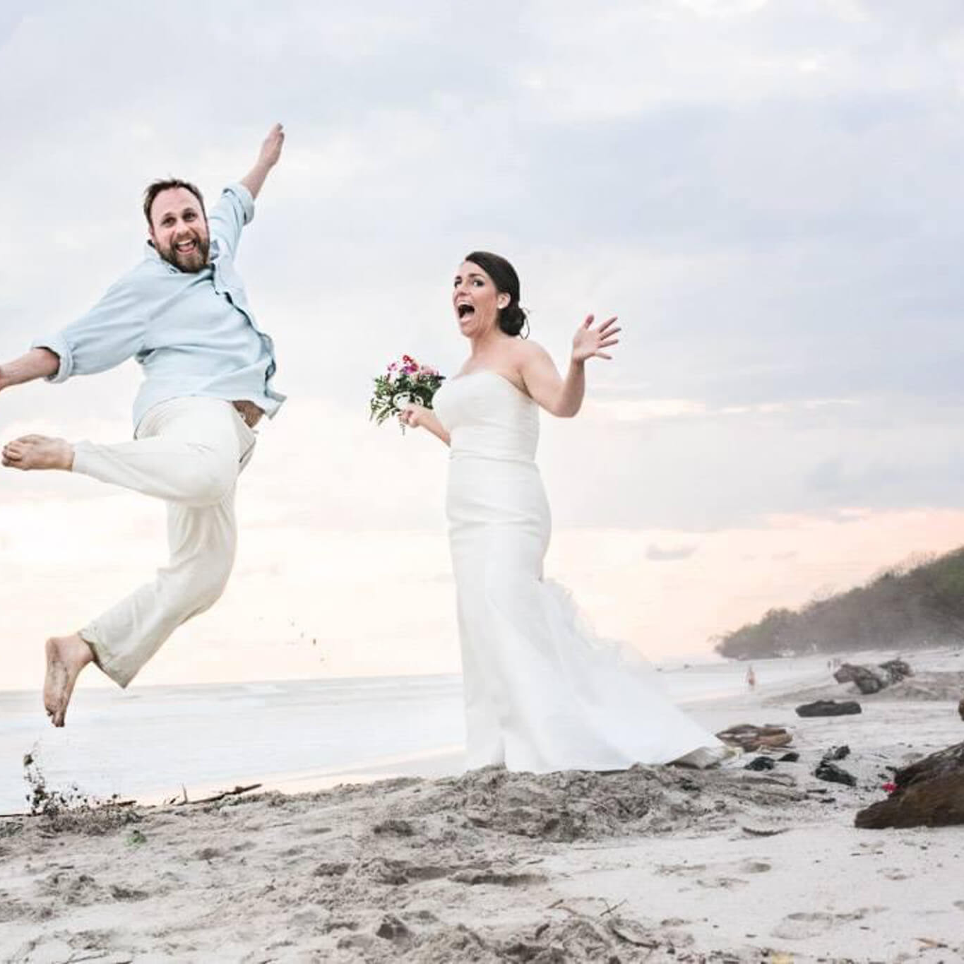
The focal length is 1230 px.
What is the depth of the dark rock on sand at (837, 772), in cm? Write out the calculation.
Endpoints: (815, 766), (856, 783)
True size ~ 21.4 cm
Apparent size = sqrt((856 - 815)**2 + (783 - 766)**2) = 44 px
Depth = focal length * true size / apparent size = 1230 * 21.4 / 44 = 598.2 cm
